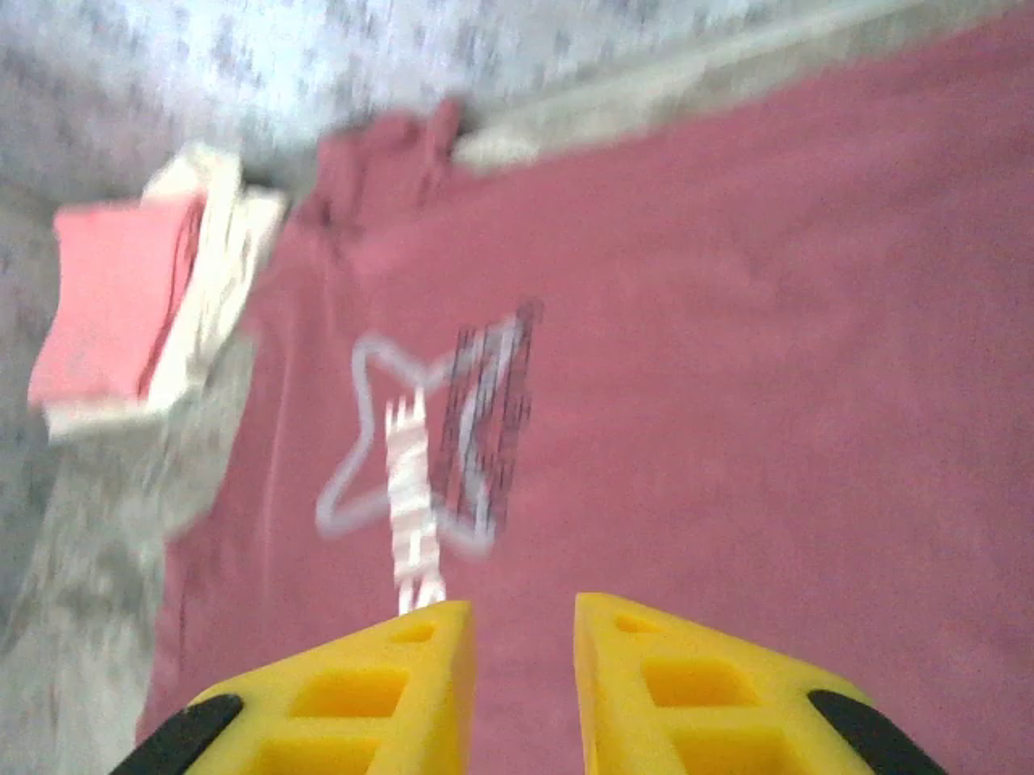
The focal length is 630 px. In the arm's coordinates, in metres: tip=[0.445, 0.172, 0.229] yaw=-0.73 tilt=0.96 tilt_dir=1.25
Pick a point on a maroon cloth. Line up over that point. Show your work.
Maroon cloth: pixel (769, 299)
Where the gripper would land: (779, 643)
Error right in the image ≈ 0.023 m
Error up in the image ≈ 0.156 m
Image right, in the arm's axes = (cos(yaw), sin(yaw)) = (cos(-0.73), sin(-0.73)) = (0.745, -0.667)
Image up, in the arm's axes = (-sin(yaw), cos(yaw)) = (0.667, 0.745)
Move = error right * image right + error up * image up = 0.023 * (0.745, -0.667) + 0.156 * (0.667, 0.745) = (0.121, 0.101) m
New position = tip + move = (0.445, 0.172) + (0.121, 0.101) = (0.566, 0.273) m
Distance to move = sqrt(0.121^2 + 0.101^2) = 0.158 m
Lined up before the move (within 0.02 m)? 0.158 >= 0.02, so no
